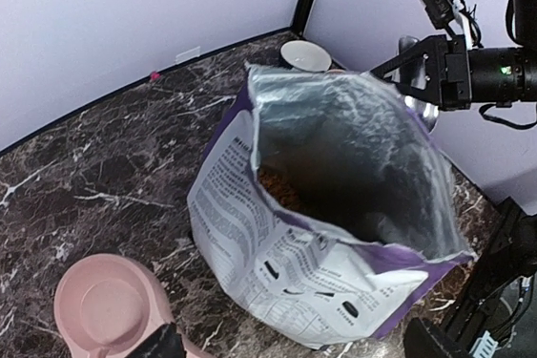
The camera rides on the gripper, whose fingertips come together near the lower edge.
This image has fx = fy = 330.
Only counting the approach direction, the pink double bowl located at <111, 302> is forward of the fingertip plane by 19.8 centimeters.
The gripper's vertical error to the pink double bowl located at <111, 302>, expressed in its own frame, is 22.5 centimeters down.
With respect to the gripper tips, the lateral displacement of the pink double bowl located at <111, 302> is 23.9 centimeters to the left.
